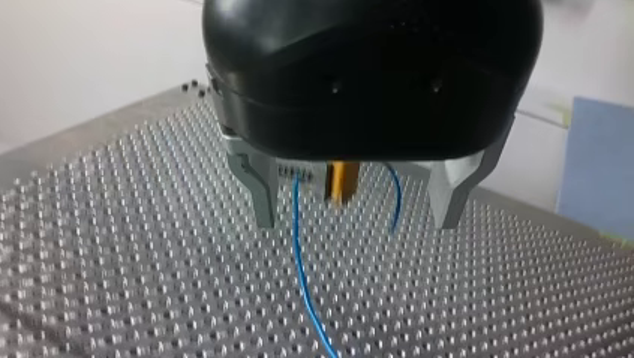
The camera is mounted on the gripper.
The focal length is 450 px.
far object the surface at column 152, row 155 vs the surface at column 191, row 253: surface at column 152, row 155
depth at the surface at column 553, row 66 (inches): 43.1
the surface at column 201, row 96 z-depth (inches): 29.7
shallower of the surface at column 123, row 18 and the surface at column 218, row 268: surface at column 218, row 268
